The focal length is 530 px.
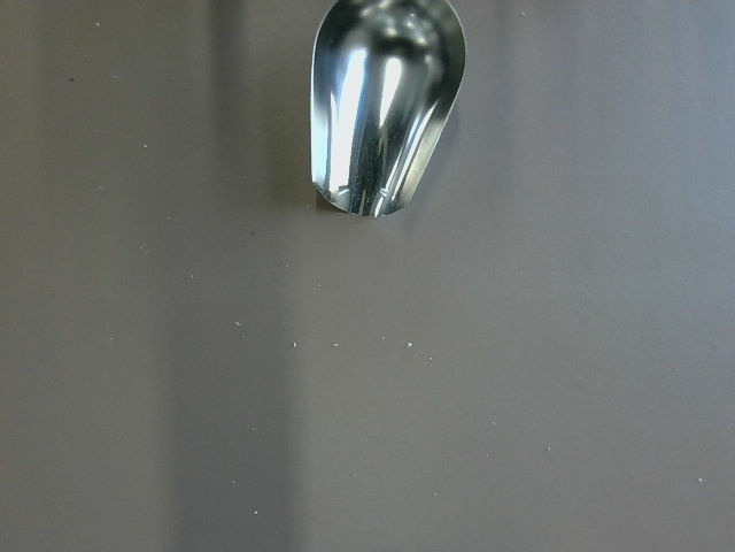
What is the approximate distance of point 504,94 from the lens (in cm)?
37.2

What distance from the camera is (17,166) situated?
0.374m

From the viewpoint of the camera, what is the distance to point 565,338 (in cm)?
37.2

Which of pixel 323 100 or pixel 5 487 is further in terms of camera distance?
pixel 5 487

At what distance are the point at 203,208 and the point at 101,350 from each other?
12.3 cm

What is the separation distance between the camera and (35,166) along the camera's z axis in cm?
37.4

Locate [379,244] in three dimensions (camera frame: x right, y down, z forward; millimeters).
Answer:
(7, -21, 373)

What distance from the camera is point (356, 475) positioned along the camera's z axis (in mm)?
372

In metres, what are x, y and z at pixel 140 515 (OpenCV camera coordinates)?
(-0.161, 0.170, 0.373)

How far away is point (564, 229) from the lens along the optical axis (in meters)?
0.372

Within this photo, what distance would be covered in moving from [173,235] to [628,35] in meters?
0.349

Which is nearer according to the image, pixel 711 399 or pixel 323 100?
pixel 323 100

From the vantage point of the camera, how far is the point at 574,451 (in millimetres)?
371

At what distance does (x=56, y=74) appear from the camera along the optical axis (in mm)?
375

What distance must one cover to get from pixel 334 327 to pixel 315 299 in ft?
0.078

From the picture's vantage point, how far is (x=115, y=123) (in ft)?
1.228

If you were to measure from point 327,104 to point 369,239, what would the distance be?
0.311 ft

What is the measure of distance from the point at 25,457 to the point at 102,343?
97 millimetres

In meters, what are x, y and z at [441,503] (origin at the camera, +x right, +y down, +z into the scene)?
(0.051, 0.160, 0.372)

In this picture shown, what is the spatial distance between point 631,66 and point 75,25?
39.3 cm
